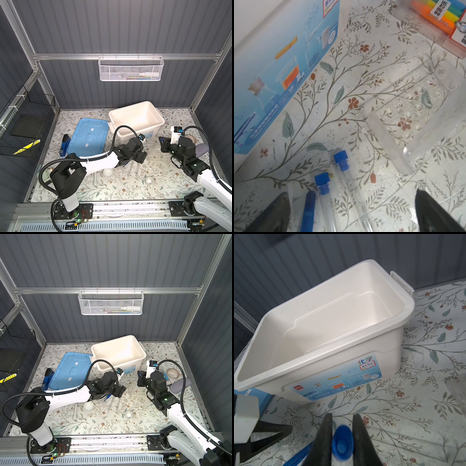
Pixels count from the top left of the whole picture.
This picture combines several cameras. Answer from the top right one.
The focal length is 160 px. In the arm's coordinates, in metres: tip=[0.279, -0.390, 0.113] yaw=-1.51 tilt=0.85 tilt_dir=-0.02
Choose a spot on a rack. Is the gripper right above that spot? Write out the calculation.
Rack: at (414, 107)
Spot straight below the gripper: (343, 190)
Gap right in the picture ≈ 0.099 m
Gap up in the picture ≈ 0.100 m
Picture right, in the arm's axes = (cos(yaw), sin(yaw)) = (cos(-1.51), sin(-1.51)) = (0.061, -0.998)
Picture up, in the arm's axes = (-sin(yaw), cos(yaw)) = (0.998, 0.061)
Move = gap right × picture right + gap up × picture up = 0.099 × (0.061, -0.998) + 0.100 × (0.998, 0.061) = (0.106, -0.093) m
Target = tip + move = (0.279, -0.390) + (0.106, -0.093) = (0.385, -0.483) m
Length of the move = √(0.106² + (-0.093)²) = 0.141 m
Lined up (within 0.02 m)? 0.141 ≥ 0.02, so no
